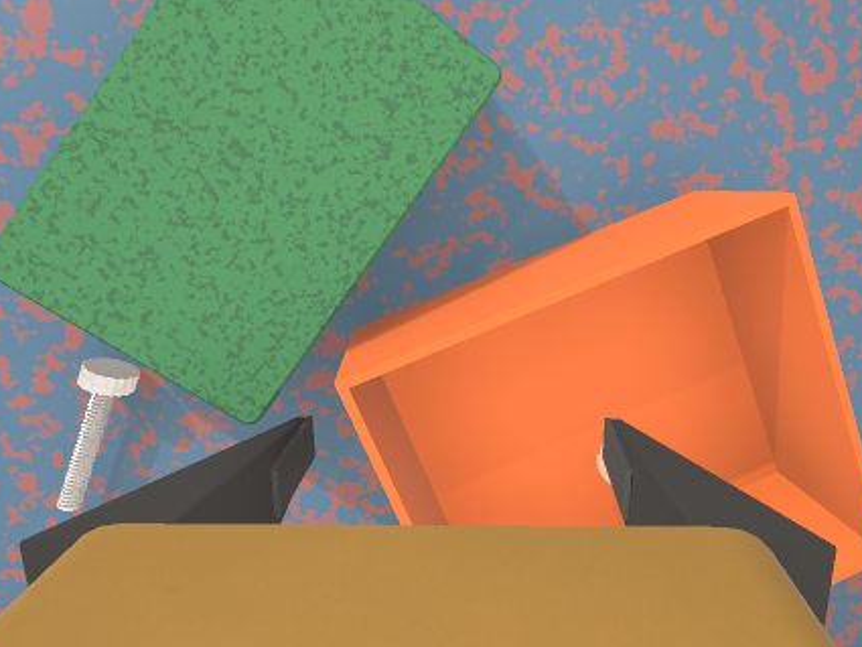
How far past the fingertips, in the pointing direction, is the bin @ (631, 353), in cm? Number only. 3.1
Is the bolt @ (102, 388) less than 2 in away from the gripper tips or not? No.
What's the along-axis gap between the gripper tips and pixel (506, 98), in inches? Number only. 1.3
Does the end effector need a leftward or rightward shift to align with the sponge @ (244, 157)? left
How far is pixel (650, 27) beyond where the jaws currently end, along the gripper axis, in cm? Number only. 4.1
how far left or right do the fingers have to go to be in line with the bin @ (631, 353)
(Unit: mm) right 55
